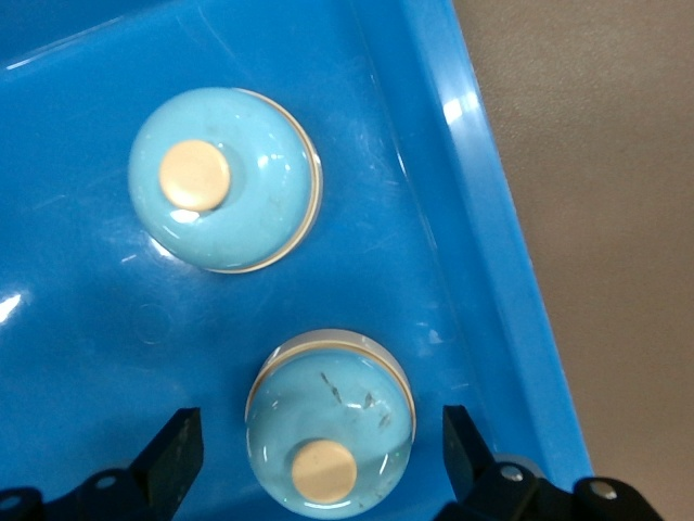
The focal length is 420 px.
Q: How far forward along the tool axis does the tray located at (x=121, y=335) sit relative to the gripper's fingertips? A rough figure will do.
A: 0.01 m more.
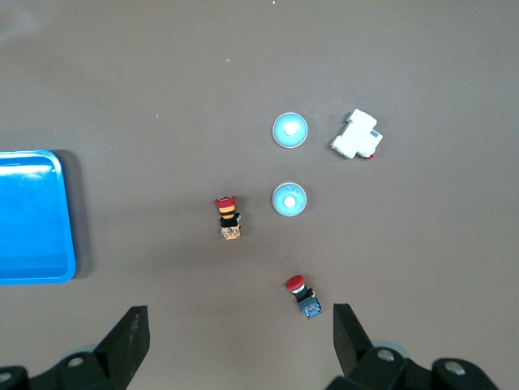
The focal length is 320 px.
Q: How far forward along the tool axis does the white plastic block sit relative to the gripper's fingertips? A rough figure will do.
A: 0.39 m more.
